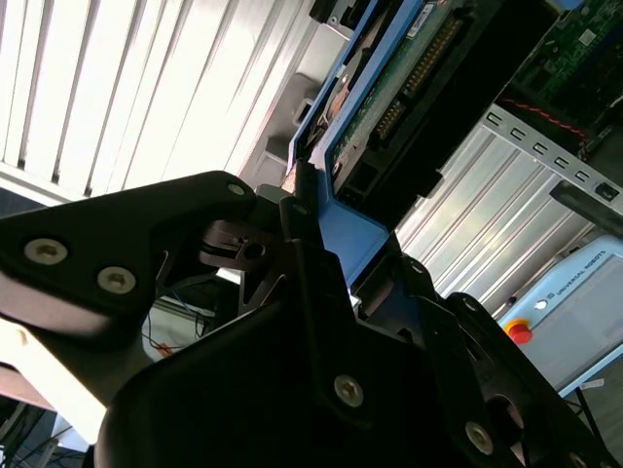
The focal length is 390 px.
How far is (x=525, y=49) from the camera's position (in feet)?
0.351

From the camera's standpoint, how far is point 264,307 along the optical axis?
0.084 m

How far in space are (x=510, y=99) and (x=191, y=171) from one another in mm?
345

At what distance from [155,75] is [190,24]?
0.214 ft

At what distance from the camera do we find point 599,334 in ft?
1.856

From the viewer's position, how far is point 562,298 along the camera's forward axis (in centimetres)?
51.6

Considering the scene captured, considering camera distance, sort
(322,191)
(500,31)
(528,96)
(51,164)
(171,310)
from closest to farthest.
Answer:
(500,31) < (322,191) < (528,96) < (51,164) < (171,310)

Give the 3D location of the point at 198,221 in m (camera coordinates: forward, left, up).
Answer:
(0.095, 0.028, 0.002)

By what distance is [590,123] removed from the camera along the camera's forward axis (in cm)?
35.1

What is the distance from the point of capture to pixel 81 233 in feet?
0.239

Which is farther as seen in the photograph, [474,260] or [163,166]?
[474,260]

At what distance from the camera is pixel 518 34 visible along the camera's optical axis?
10.6 centimetres

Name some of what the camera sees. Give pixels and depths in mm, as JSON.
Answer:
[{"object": "disk", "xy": [389, 108], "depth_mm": 124}]

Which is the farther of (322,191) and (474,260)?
(474,260)

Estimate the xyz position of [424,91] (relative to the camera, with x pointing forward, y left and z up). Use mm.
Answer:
(117, -35, 43)

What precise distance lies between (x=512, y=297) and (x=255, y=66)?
46.3 cm

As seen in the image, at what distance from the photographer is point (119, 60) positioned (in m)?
0.399

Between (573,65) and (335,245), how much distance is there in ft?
1.327
